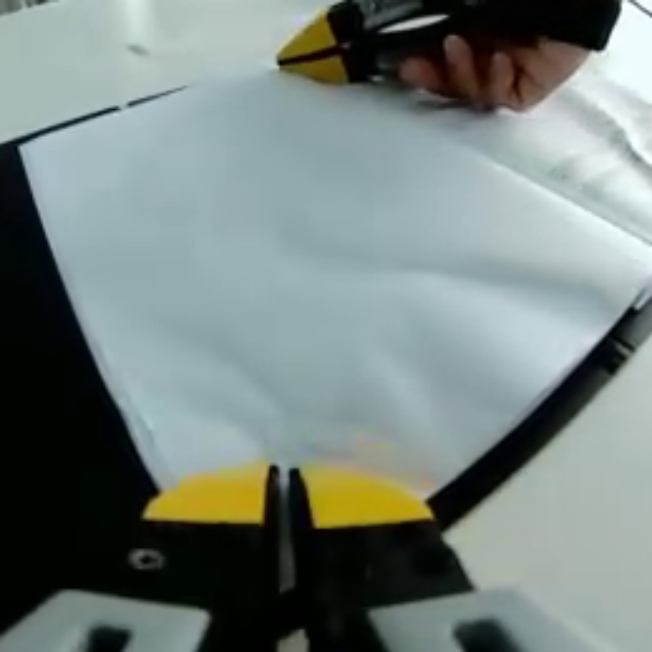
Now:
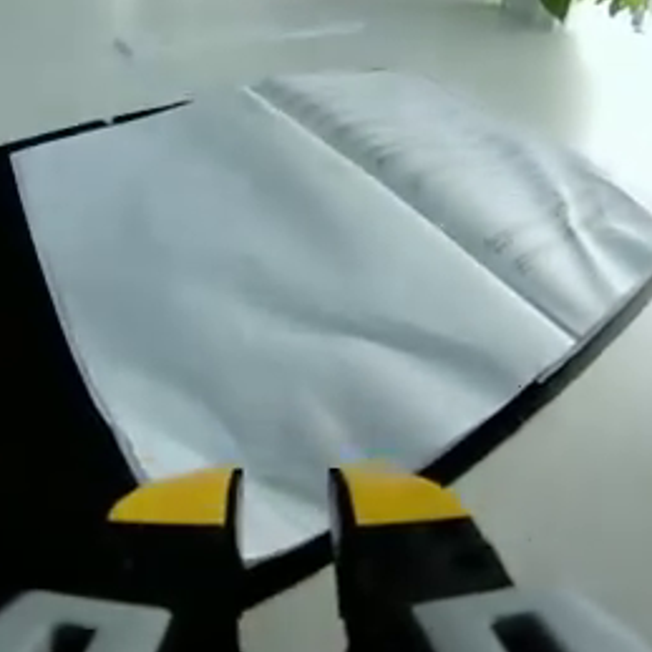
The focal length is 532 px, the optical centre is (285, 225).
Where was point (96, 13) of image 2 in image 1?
[107, 23]
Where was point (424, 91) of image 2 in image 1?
hidden
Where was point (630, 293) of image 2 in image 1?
out of view
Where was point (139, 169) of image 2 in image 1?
[158, 143]
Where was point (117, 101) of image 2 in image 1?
[132, 91]
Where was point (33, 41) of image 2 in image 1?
[45, 53]
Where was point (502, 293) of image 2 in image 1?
[579, 219]
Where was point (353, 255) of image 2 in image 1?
[405, 196]
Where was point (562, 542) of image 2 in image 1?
out of view
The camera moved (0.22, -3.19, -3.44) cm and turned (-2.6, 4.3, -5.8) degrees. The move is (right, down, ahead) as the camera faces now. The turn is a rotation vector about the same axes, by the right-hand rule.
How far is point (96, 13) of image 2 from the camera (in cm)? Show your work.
In image 1: (107, 23)
Lens distortion: too large to triangulate
Estimated depth ≈ 61.5 cm
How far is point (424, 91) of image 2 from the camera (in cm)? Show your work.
In image 1: hidden, so can't triangulate
Estimated depth ≈ 43.8 cm
